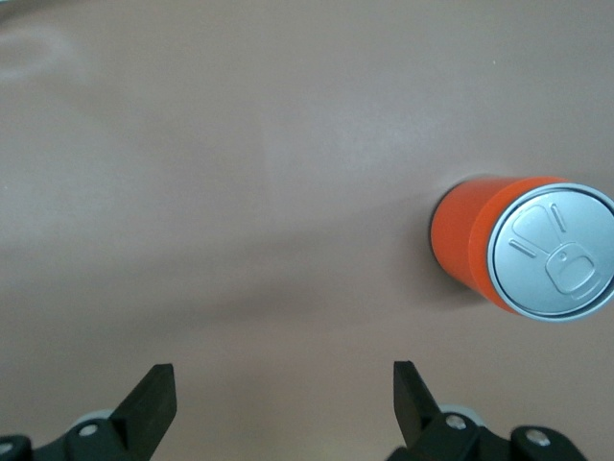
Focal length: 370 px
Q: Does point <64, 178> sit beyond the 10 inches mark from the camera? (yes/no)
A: Yes
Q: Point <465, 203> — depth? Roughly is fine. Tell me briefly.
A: 20 inches from the camera.
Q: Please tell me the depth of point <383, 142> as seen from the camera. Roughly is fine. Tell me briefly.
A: Estimated at 24 inches.
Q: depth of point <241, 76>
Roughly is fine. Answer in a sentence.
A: I'd say 23 inches.
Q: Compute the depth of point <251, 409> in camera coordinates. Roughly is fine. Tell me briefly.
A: 27 inches or so.
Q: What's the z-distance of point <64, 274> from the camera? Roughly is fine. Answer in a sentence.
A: That's 26 inches.
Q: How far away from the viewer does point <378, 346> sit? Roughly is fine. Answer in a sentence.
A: I'd say 26 inches.
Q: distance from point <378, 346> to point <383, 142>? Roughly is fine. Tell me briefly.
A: About 14 inches apart.
